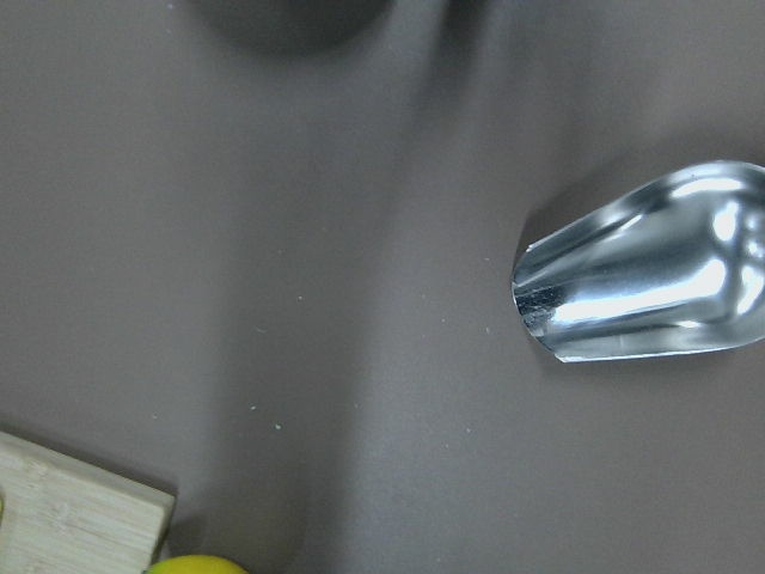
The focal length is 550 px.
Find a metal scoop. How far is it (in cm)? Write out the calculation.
Location: (658, 274)
Opposite edges: (634, 190), (649, 356)
Size in the image = √((649 - 634)² + (356 - 190)²) = 167 px
Physical size ≈ 8.9 cm
Depth = focal length × physical size / size in the image = 550 × 8.9 / 167 = 29.3 cm
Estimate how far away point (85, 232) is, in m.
0.340
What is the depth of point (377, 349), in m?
0.334
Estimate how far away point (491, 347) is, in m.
0.329
